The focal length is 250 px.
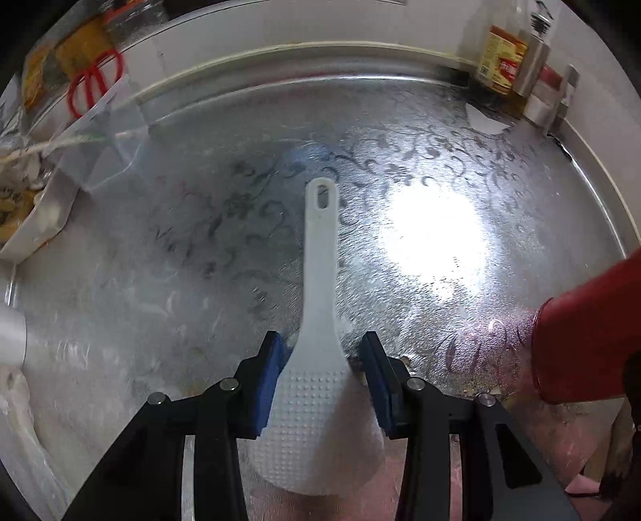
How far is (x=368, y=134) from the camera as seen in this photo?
20.6cm

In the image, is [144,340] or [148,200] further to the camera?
[148,200]

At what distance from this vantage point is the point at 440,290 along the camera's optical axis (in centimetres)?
14.4

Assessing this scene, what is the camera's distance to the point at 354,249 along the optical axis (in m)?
0.15

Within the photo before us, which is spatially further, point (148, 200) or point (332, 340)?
point (148, 200)

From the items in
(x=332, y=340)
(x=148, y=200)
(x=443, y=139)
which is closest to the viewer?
(x=332, y=340)

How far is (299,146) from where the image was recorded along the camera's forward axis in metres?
0.20

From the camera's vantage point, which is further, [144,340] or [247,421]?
[144,340]

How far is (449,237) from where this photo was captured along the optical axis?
16.3 cm

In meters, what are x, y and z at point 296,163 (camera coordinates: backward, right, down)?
(-0.188, -0.018, -0.092)

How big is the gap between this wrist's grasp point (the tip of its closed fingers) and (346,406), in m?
0.04

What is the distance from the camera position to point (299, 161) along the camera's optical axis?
18.9 cm

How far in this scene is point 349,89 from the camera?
0.794ft

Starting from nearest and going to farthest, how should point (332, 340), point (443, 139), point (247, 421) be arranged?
point (247, 421) < point (332, 340) < point (443, 139)

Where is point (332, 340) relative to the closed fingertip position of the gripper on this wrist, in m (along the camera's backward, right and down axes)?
(0.002, 0.007, 0.000)

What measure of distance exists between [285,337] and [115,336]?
13.5cm

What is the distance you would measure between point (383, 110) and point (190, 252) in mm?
242

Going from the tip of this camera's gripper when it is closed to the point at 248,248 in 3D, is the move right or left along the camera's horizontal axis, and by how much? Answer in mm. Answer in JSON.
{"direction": "left", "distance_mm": 46}

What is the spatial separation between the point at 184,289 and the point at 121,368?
8.1 centimetres

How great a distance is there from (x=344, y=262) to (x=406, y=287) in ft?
0.13

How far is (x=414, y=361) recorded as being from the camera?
0.13 m

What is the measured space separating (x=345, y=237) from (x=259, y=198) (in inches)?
2.83

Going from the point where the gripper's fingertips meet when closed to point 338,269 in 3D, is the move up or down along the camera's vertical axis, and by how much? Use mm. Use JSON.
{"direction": "up", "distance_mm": 38}

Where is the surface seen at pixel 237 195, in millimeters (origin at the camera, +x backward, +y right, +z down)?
(-177, -62, -61)

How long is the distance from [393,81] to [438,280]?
11.72 inches

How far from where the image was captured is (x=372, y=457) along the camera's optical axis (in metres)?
0.10

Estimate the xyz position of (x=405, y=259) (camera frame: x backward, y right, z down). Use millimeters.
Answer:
(-151, 55, -10)
